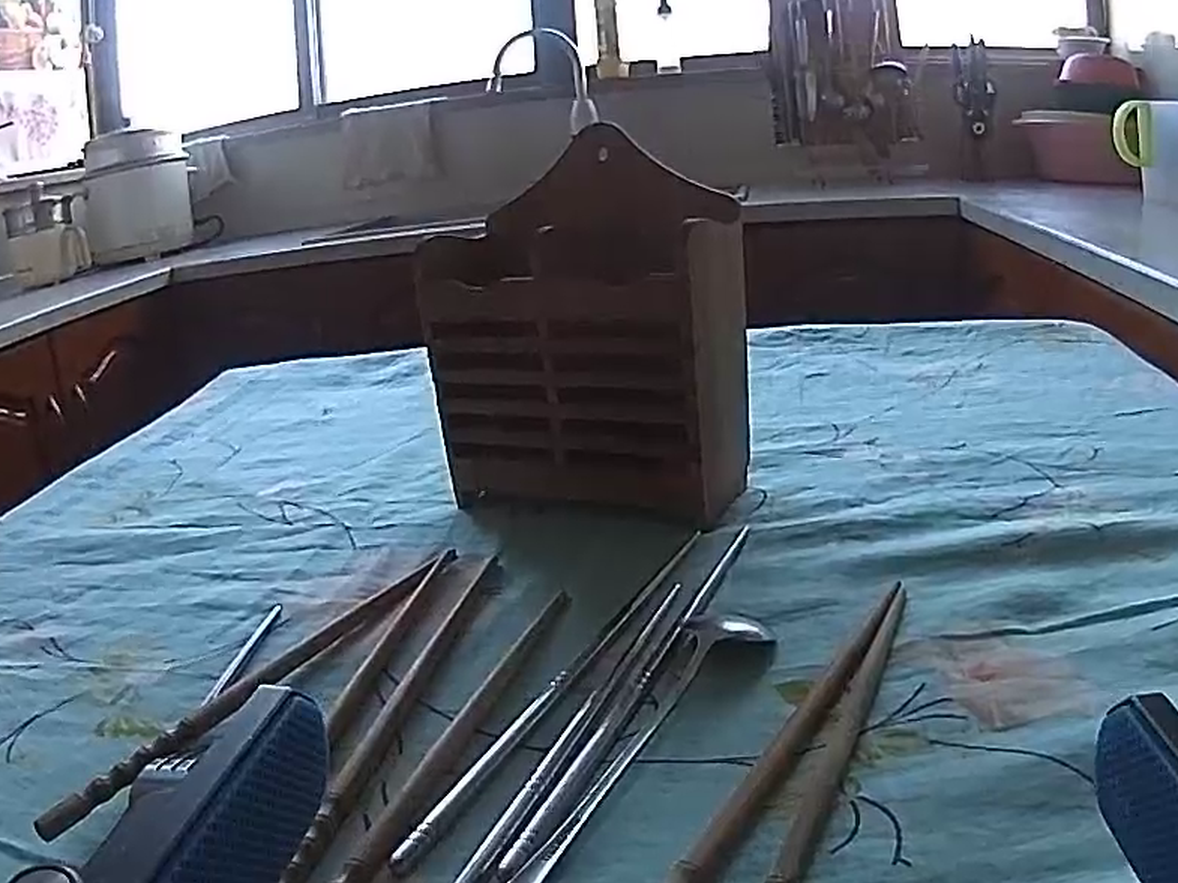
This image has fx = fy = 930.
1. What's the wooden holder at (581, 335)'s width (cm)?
I'd estimate 15.8 centimetres.
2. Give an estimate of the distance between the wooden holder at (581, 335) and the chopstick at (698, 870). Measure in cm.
That's roughly 25.4 centimetres.
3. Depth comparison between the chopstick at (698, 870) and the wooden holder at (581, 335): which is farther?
The wooden holder sits farther back.
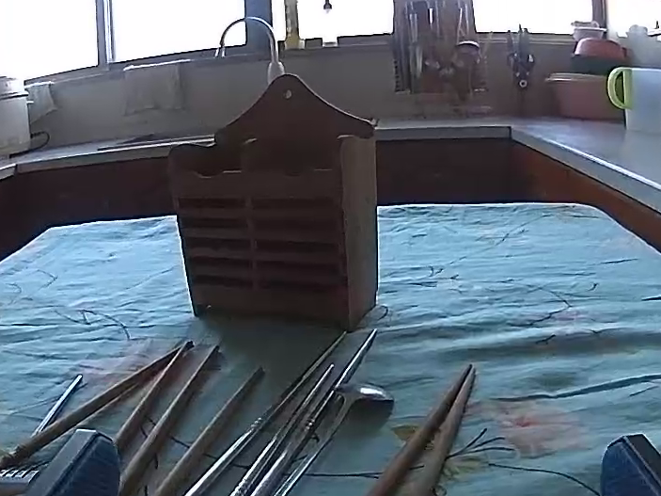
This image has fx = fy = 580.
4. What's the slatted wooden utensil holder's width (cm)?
I'd estimate 15.5 centimetres.
